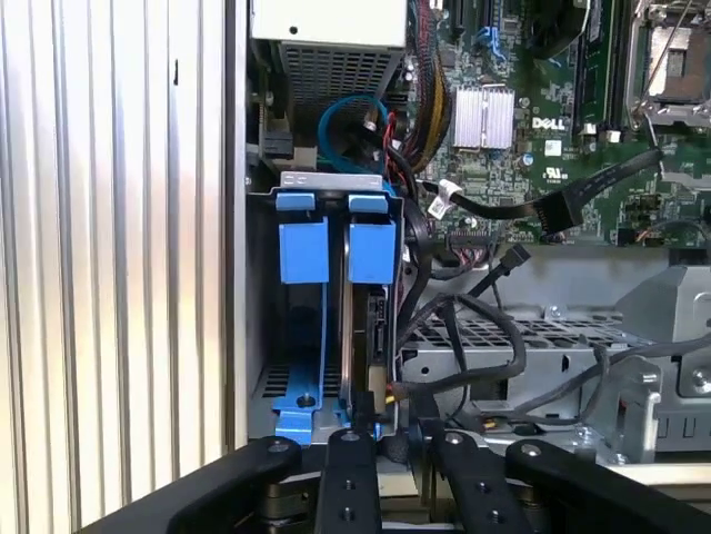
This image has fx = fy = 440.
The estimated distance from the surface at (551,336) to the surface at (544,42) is 7.7 inches.
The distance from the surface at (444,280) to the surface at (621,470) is 6.9 inches.
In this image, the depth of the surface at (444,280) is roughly 13.6 inches.
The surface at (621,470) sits 8.0 inches from the camera.
